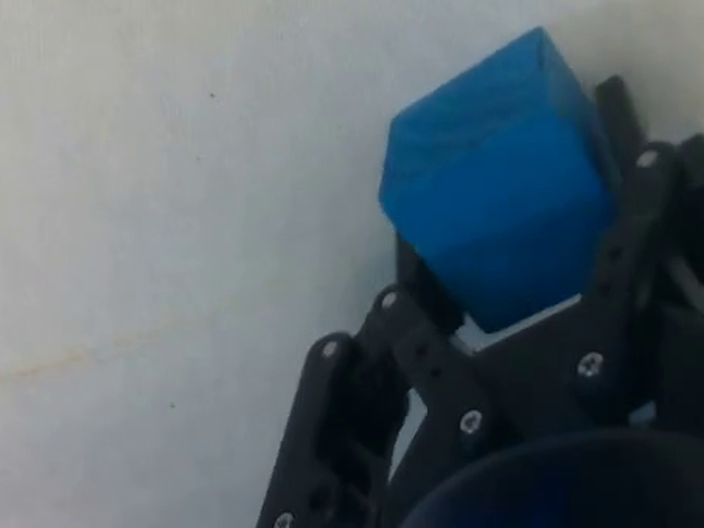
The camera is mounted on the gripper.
Please report the distance between the lens and the surface at <288, 375>. (Unit: cm) A rough figure will do. Number only.
33

How far is the surface at <16, 185> from me, looking through this camera in cm? A rough figure will do. Number only.
30

The surface at <209, 196>: less than 68 cm from camera?
yep

At what distance from the camera does the surface at <123, 392> appear in cm? A rough figure will do. Number only.
34

What's the spatial distance between the surface at <300, 316> and the surface at <300, 264> in cm? A rough figure will do. Number only.
2

Which is the far one, the surface at <53, 440> or the surface at <300, 264>?
surface at <53, 440>

